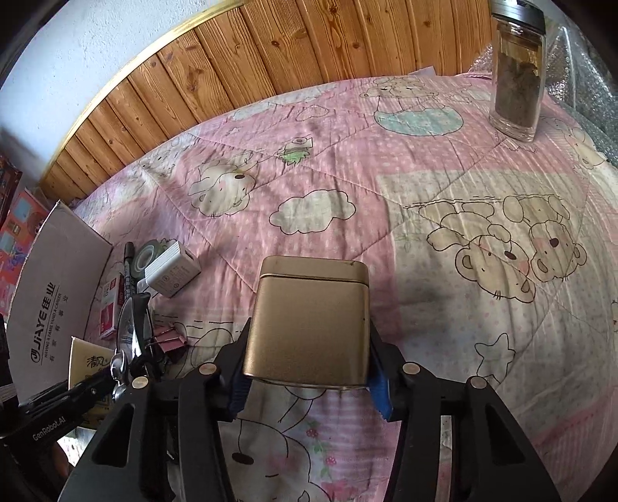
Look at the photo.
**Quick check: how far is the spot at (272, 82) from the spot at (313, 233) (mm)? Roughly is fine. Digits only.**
362

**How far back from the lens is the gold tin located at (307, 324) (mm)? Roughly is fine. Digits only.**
84

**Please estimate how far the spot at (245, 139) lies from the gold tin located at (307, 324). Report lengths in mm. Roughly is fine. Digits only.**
292

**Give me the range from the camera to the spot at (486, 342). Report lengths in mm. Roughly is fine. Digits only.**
100

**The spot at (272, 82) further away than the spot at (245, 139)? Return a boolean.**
true

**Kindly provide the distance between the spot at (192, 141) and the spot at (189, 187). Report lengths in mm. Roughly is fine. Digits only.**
168

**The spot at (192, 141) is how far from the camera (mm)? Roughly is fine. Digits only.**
357

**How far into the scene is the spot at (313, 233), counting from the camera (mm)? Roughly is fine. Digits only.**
172

